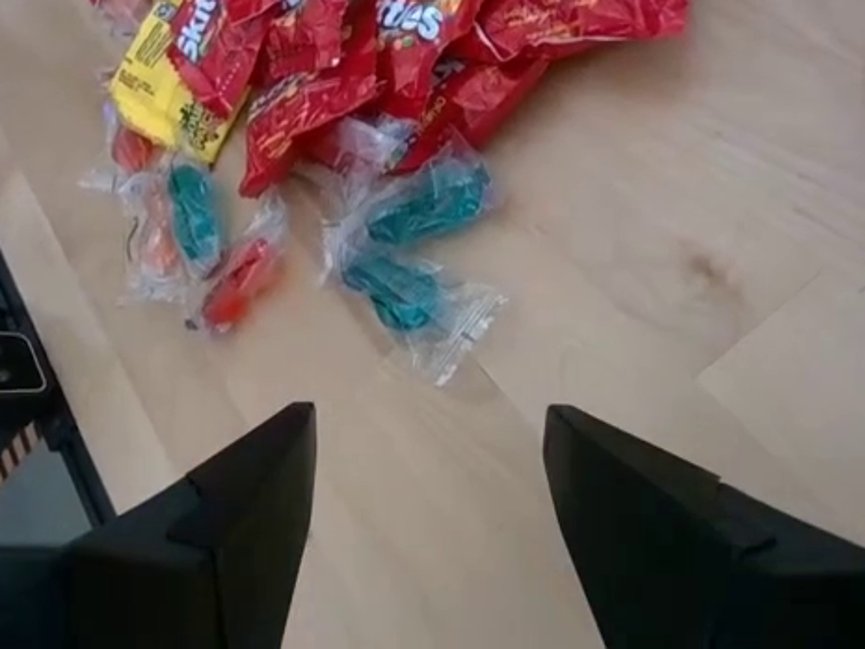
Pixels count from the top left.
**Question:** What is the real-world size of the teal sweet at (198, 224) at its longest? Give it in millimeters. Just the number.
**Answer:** 53

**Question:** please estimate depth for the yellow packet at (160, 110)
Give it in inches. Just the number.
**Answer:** 11.8

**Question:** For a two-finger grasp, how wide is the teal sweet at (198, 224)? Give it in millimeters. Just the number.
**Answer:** 21

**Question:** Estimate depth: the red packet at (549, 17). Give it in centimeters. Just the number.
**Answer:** 19.9

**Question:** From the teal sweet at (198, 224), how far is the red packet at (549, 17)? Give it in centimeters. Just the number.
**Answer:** 16.9

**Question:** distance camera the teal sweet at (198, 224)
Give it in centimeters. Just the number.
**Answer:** 27.5

